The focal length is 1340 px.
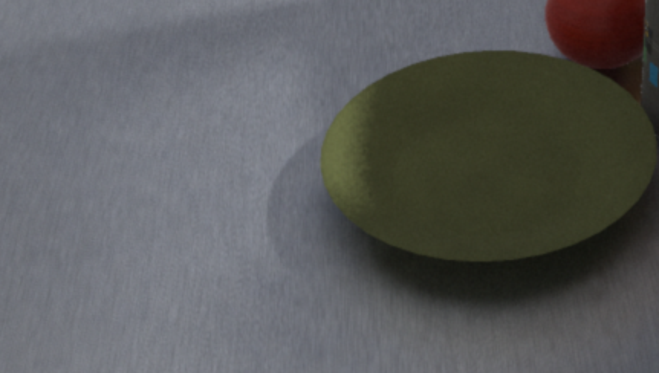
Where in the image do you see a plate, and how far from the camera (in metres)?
(488,155), 0.801 metres

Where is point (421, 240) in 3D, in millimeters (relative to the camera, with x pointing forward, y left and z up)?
(734, -50, -30)

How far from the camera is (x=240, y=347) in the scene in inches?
27.90

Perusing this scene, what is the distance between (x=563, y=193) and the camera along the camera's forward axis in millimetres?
767

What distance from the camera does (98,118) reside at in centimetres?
88.1

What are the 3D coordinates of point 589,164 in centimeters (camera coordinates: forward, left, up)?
(78.1, -15.1, 1.3)

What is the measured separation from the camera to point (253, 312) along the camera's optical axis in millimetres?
728

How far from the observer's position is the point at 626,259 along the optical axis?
727 mm

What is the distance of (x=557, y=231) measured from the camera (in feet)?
2.402

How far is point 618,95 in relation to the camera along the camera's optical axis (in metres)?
0.800

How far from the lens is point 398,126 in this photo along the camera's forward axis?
0.823 metres
